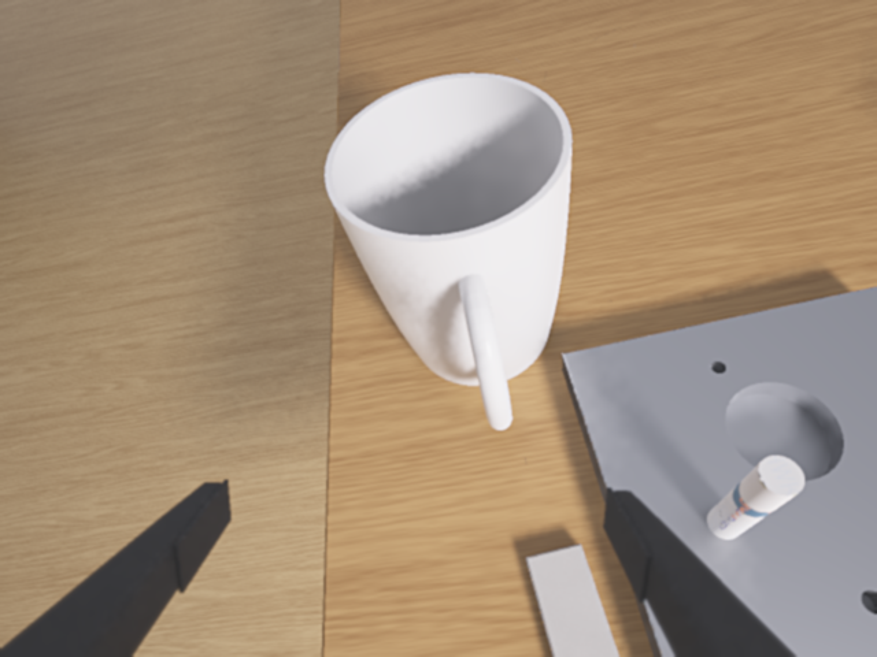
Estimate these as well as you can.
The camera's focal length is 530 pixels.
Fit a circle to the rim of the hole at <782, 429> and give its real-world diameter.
~1.8 inches
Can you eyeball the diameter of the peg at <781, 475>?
~0.5 inches
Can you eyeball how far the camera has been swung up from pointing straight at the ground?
~34°
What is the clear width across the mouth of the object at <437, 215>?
~3.5 inches
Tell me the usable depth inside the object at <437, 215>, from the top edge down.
~4.8 inches
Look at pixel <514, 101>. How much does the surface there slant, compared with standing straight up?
~0°
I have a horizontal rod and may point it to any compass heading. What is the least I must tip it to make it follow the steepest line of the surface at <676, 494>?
~0°
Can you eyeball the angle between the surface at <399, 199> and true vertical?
~2°
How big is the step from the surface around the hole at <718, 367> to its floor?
~0.4 inches
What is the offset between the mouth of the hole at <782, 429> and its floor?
~0.5 inches
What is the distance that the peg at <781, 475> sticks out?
~2.5 inches
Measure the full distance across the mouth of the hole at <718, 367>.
~0.3 inches
